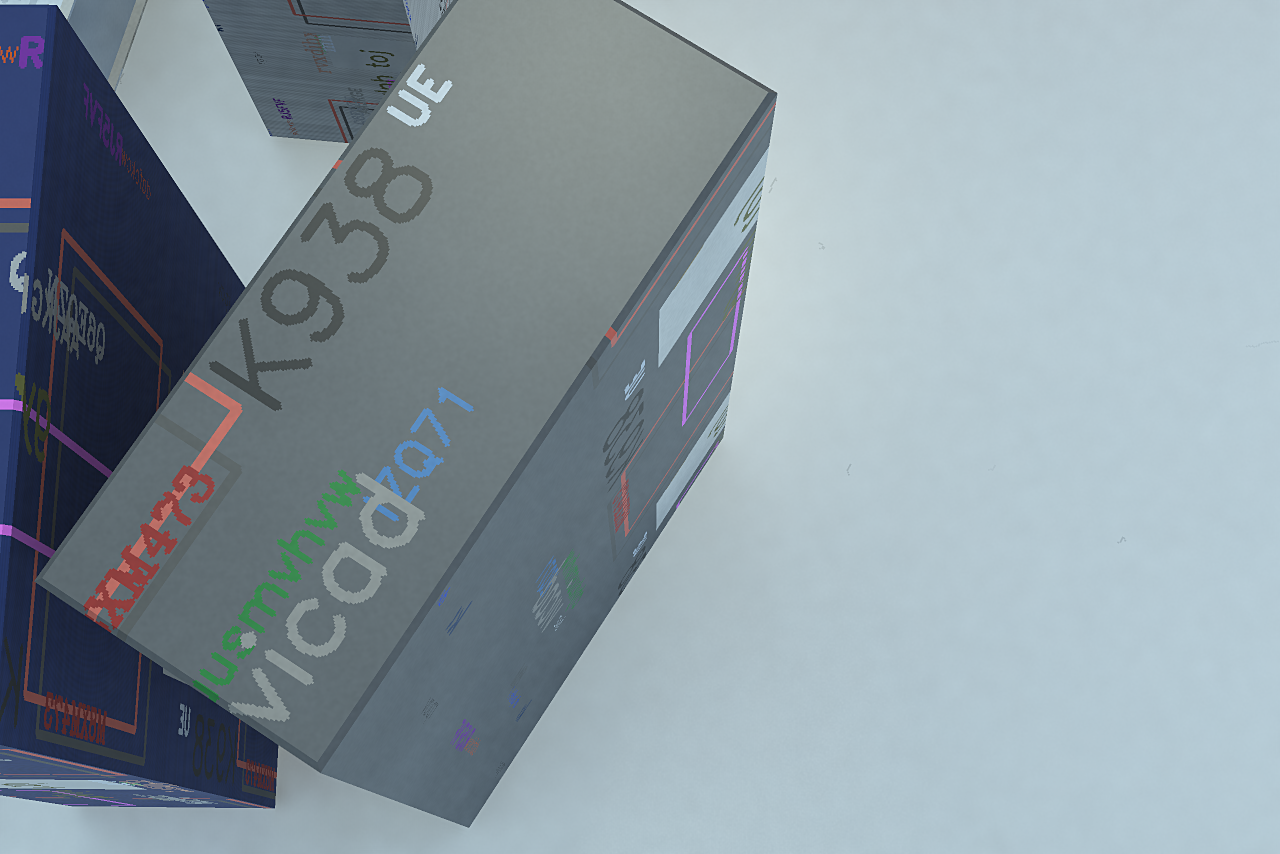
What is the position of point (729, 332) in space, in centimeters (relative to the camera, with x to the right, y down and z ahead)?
(1.4, -1.5, 31.0)

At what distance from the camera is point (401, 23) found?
35.0 centimetres

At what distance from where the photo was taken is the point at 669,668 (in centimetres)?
38.6

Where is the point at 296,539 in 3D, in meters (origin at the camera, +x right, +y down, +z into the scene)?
(-0.037, 0.012, 0.213)

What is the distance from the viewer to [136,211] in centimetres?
27.5

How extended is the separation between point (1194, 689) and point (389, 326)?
8.81 inches

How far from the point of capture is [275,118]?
40.2 centimetres

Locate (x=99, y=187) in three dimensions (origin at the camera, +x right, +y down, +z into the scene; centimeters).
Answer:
(-7.1, -3.1, 25.6)

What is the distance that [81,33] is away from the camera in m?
0.39

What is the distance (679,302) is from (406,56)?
137 mm

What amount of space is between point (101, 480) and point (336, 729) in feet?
0.22

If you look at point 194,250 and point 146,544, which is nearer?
point 146,544

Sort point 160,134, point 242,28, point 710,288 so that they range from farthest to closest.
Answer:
point 160,134 > point 242,28 > point 710,288

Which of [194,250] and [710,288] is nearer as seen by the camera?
[710,288]

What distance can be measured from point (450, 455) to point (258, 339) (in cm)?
2.5

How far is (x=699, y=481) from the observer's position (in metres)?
0.40

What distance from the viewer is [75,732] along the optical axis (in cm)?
24.8

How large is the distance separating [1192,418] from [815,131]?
9.7 cm

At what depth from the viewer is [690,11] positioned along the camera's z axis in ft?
1.37

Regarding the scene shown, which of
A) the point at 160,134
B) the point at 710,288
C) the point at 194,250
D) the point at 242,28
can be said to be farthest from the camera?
the point at 160,134

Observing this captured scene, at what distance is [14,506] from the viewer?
223 mm

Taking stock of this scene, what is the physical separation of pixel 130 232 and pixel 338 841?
15.2 centimetres
